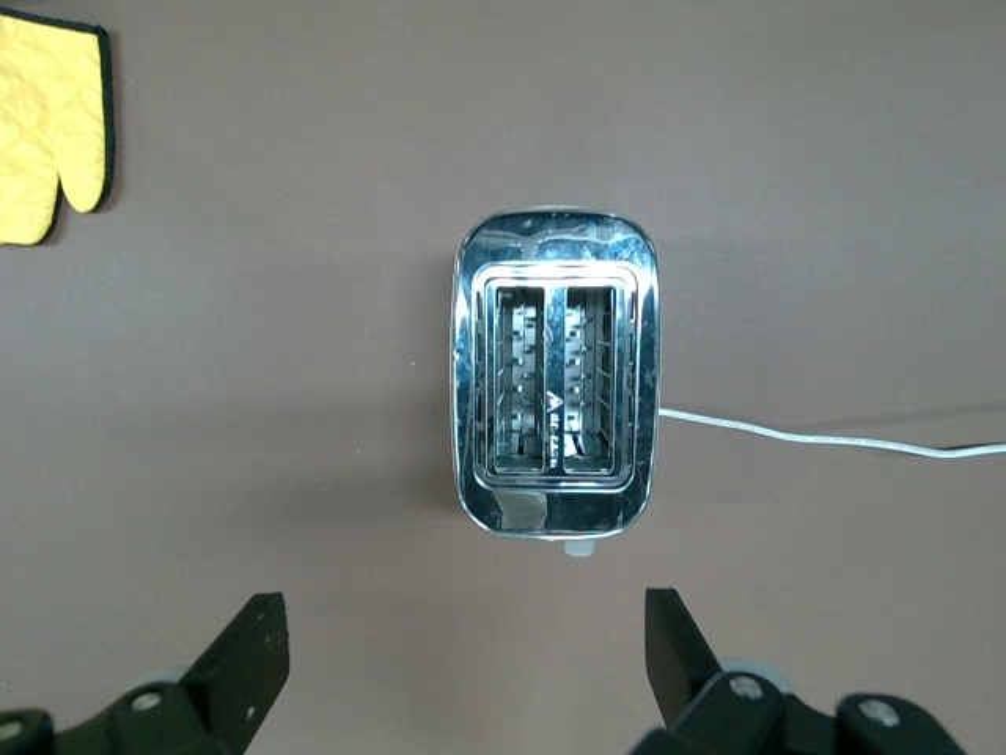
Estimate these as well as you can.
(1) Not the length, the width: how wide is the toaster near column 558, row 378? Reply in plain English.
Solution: About 153 millimeters across.
